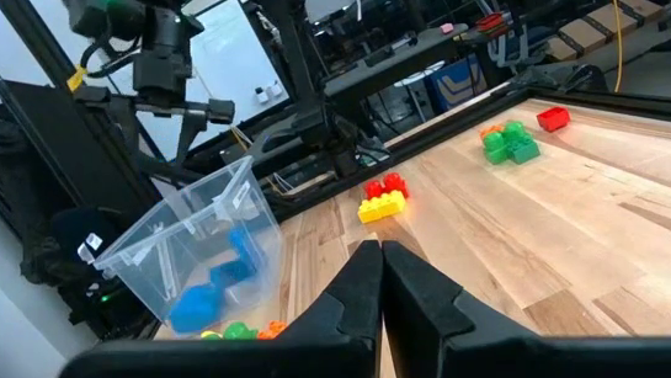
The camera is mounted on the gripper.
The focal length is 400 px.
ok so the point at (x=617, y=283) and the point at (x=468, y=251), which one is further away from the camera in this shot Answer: It's the point at (x=468, y=251).
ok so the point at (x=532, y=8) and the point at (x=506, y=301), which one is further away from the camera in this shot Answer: It's the point at (x=532, y=8).
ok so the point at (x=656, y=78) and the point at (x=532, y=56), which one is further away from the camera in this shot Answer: It's the point at (x=532, y=56).
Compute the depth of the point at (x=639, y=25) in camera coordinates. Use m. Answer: The camera is 3.44m from the point at (x=639, y=25).
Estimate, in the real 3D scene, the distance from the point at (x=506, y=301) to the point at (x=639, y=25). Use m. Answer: They're about 4.32m apart.
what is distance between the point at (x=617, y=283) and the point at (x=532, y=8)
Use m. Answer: About 2.35m apart.
